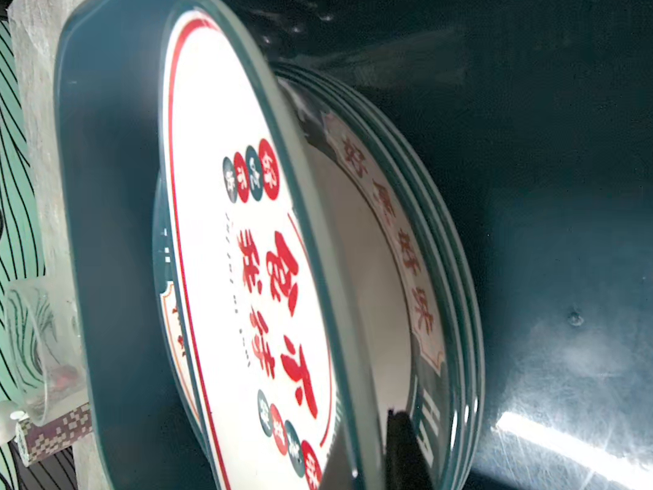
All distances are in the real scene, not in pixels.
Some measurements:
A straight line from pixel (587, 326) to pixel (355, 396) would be 9.9 centimeters long.
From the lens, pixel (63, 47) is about 20.9 centimeters away.
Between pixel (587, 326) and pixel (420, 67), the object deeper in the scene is pixel (420, 67).
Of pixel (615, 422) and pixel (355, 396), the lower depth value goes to pixel (355, 396).
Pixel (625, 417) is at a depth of 12.6 centimeters.
